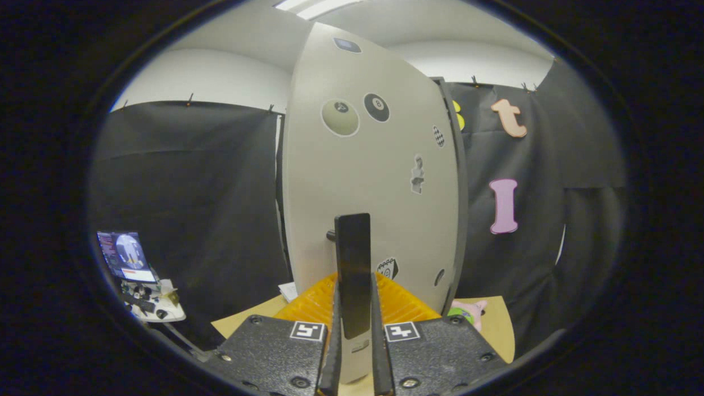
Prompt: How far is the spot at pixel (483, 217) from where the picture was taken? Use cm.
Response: It's roughly 77.4 centimeters from the lens.

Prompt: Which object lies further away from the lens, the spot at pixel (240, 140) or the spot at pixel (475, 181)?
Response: The spot at pixel (240, 140).

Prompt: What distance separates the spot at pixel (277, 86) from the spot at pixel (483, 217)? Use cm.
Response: Estimated: 220.7 centimeters.

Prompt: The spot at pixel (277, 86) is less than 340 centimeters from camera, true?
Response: Yes

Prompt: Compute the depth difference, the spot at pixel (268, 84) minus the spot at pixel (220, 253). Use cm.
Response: The spot at pixel (268, 84) is 51.6 centimeters farther back.

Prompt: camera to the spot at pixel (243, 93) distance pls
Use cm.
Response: Maybe 122.4 centimeters.

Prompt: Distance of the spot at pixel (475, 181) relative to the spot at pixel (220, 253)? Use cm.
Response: Roughly 155.0 centimeters in a straight line.

